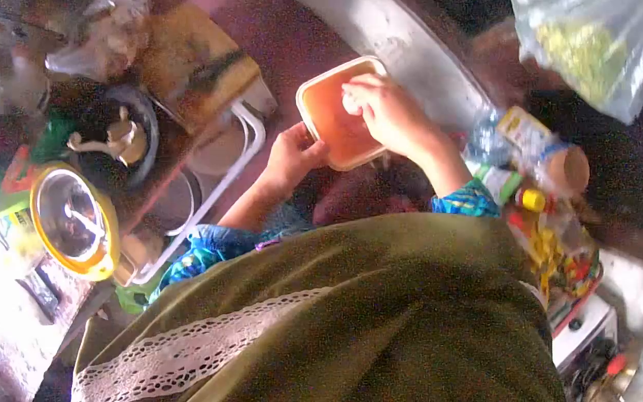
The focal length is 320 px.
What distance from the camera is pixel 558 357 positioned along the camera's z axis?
2.266 ft

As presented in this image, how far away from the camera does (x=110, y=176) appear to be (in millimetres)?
506

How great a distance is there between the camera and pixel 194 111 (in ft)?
1.726

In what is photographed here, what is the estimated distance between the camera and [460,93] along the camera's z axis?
836mm

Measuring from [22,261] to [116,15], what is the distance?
2.047ft

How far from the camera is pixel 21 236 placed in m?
0.496

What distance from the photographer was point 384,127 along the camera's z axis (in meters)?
0.348

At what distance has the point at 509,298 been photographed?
0.265 metres

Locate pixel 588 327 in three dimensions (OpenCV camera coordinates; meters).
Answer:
(0.846, 0.361, 0.666)

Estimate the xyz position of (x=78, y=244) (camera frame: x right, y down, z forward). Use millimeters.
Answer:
(-506, 77, 516)

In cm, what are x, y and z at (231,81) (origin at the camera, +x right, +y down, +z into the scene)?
(-15.8, -21.9, 52.9)

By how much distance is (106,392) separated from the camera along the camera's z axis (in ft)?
0.477

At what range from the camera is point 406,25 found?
76.6 cm
